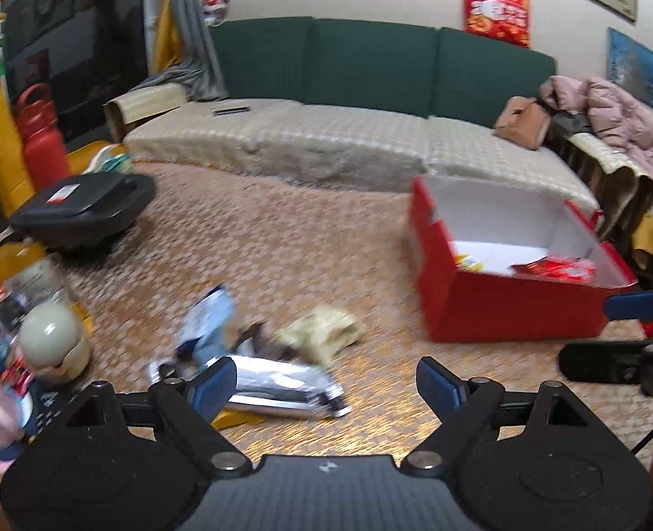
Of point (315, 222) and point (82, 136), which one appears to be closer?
point (315, 222)

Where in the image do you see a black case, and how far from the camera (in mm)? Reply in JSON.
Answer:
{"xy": [82, 209], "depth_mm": 378}

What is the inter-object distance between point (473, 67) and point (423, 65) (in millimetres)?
245

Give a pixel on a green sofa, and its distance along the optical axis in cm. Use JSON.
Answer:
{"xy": [375, 117], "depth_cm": 130.0}

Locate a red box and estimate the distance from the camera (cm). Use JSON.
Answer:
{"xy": [500, 310], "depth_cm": 31.4}

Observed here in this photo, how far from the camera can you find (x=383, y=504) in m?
0.05

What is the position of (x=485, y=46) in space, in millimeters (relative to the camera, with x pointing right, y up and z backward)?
(748, 1051, -1213)

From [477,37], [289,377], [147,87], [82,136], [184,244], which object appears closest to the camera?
[289,377]

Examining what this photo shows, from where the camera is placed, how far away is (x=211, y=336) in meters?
0.29

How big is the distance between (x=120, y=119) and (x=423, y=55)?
143.1 cm

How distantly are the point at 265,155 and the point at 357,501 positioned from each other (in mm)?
1187

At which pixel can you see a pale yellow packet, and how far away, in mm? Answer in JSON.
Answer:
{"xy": [324, 332], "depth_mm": 309}

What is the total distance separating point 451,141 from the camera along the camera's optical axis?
1.11m

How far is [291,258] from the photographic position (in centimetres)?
46.2

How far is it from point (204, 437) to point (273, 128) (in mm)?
1210

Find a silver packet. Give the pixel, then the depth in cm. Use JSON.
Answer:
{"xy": [281, 386], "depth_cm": 27.2}

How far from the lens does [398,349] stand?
347mm

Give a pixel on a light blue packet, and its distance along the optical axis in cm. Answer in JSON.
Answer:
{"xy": [207, 321], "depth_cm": 30.0}

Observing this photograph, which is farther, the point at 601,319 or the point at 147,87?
the point at 147,87

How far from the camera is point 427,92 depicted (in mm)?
1382

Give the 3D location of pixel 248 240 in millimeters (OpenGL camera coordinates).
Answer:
(-116, 38, -491)

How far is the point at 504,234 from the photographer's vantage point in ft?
1.62

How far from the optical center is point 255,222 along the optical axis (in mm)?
530
